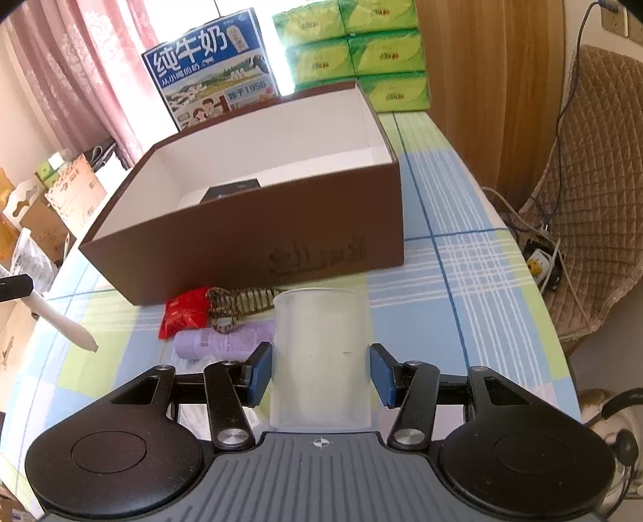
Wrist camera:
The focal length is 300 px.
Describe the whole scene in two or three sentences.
A table with a blue, green and white checked cloth holds a large open brown box, green packages and a blue and white carton. In front of the box are a red item, a purple item and a translucent cup, which sits between the black gripper's fingers. Pink curtains hang by a bright window at the upper left, and a brown quilted cover is on the right.

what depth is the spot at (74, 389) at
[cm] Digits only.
28.9

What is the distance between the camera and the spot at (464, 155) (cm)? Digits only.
71.0

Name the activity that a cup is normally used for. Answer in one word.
Drinking

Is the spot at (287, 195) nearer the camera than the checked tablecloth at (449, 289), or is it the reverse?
spot at (287, 195)

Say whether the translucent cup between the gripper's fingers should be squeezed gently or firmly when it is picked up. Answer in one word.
Gently

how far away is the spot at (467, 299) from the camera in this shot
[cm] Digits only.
25.6

